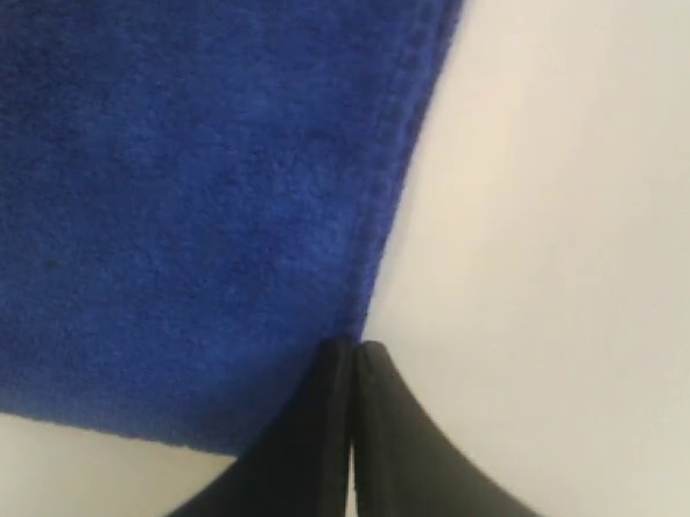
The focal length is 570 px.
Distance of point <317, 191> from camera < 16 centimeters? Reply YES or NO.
YES
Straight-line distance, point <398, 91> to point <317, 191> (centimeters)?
I get 2.6 centimeters.
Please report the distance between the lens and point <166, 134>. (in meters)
Estimated at 0.117 meters.
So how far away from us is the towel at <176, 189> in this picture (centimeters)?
I'd say 11.9 centimeters.
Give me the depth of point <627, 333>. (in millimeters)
The camera is 127 millimeters from point <627, 333>.
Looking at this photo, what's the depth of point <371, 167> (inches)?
4.6 inches.
